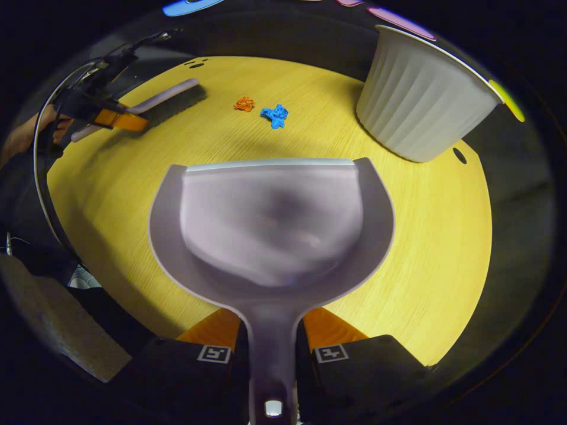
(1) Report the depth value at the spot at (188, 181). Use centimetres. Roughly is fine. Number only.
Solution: 19
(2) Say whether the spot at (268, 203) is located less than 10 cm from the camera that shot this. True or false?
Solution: false
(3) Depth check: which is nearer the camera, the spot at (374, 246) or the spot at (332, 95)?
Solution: spot at (374, 246)
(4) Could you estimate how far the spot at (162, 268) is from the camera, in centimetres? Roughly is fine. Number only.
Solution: 11
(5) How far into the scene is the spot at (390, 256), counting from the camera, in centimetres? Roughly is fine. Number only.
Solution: 20
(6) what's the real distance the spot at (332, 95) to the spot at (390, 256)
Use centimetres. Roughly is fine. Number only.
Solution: 36
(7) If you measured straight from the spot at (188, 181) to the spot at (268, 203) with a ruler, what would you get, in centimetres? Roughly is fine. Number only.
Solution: 9
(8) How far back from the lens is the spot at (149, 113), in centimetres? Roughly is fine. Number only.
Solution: 23
